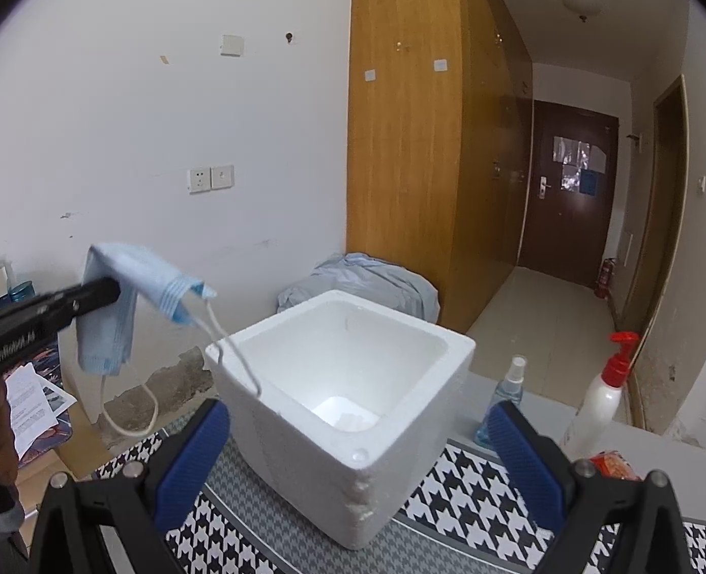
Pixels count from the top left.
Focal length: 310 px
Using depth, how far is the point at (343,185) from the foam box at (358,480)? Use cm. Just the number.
153.3

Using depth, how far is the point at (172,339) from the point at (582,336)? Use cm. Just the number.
267.5

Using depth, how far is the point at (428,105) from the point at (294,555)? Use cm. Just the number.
146.9

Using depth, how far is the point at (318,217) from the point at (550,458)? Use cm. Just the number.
147.1

